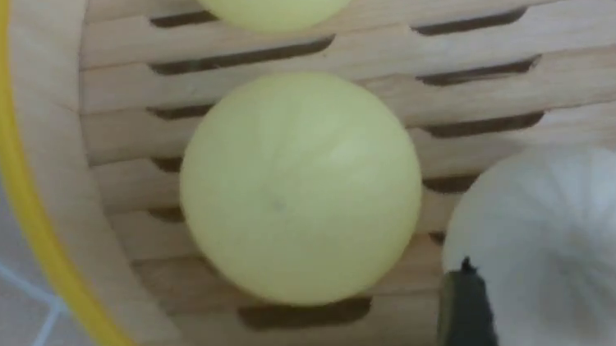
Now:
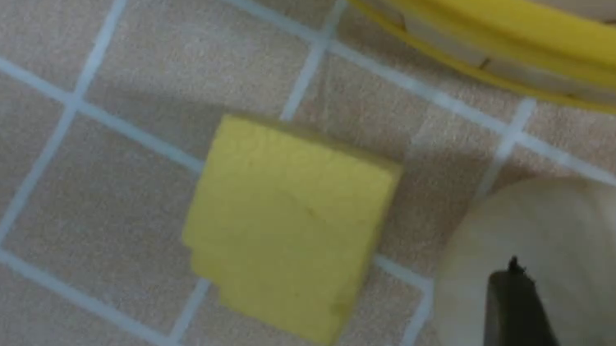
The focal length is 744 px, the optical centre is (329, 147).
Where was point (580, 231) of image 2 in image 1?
out of view
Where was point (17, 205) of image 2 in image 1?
out of view
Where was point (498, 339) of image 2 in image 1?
on the gripper
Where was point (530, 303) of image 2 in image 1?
on the gripper
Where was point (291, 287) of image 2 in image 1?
out of view
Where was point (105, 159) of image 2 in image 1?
out of view
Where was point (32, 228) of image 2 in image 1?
out of view
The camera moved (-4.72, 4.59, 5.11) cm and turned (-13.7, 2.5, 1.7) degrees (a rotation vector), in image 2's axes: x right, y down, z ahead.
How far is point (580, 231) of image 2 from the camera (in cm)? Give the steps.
In image 1: out of view, so can't triangulate
Depth by eye ≈ 13.6 cm
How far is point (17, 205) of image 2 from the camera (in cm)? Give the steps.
In image 1: out of view, so can't triangulate
Depth by eye ≈ 19.0 cm
